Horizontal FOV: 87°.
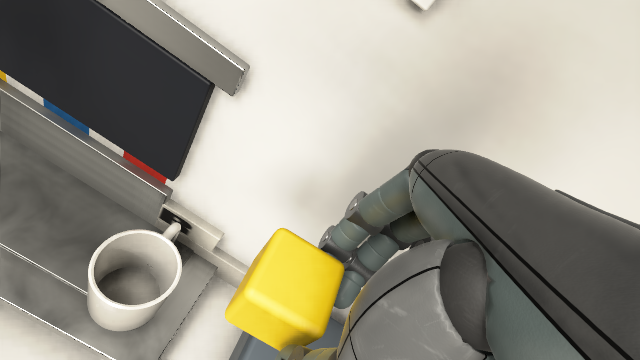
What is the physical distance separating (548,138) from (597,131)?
27mm

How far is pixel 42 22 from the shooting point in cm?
29.0

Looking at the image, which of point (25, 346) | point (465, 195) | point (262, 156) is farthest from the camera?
point (25, 346)

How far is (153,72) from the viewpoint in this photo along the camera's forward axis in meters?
0.287

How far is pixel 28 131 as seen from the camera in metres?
0.402

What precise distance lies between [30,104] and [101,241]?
0.172 meters

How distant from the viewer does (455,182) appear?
0.105 meters

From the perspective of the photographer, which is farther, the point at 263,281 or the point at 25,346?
the point at 25,346

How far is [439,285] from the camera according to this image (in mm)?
82

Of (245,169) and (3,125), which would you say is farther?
(3,125)

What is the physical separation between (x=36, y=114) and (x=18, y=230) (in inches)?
5.12

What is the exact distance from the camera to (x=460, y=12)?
0.661 ft

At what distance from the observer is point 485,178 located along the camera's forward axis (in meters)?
0.098

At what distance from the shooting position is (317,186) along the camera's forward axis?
32.9 cm

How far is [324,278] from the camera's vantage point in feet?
0.578

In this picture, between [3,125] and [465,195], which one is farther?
[3,125]

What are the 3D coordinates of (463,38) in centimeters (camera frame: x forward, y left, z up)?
(21.0, -8.9, 8.8)

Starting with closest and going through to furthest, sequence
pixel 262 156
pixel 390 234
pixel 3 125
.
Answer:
pixel 390 234
pixel 262 156
pixel 3 125

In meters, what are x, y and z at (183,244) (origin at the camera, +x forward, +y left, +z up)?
(0.458, 0.185, -0.087)

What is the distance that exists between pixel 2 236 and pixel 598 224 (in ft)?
1.634

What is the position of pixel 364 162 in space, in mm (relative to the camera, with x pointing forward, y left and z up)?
(293, -39, 15)

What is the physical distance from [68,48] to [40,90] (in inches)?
3.32

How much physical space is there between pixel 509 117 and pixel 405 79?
0.247 ft
